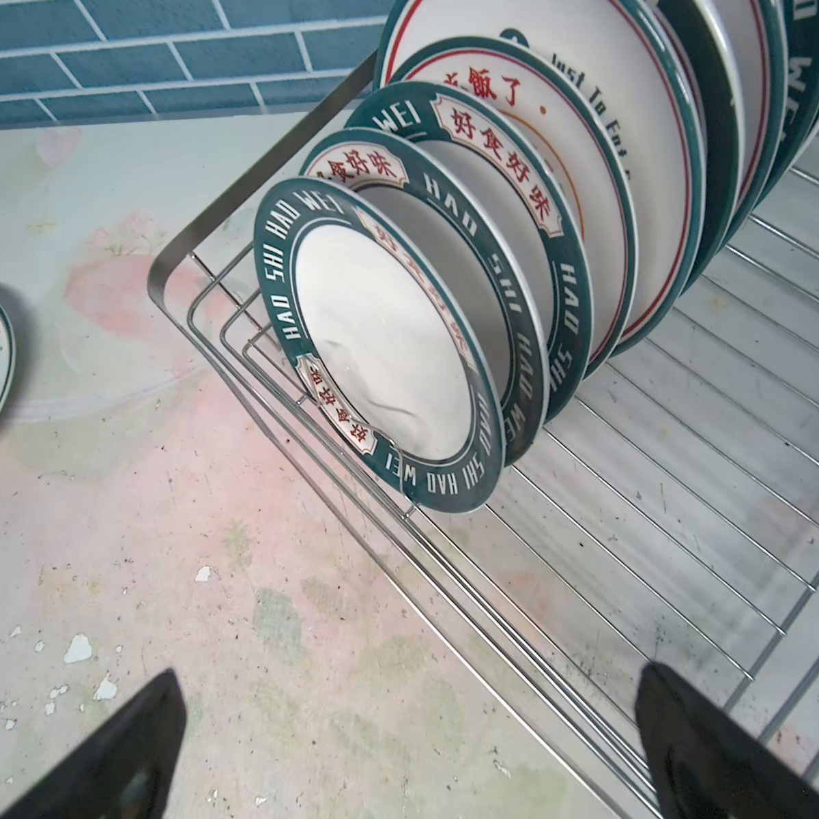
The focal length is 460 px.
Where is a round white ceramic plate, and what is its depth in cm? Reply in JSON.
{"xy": [373, 331], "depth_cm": 25.1}
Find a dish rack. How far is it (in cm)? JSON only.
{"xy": [664, 536], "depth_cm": 29.9}
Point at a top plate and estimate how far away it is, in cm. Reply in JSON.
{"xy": [600, 41], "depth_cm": 18.0}
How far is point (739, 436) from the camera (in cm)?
30.9
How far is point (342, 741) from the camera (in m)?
0.292
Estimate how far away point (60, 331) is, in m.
0.410
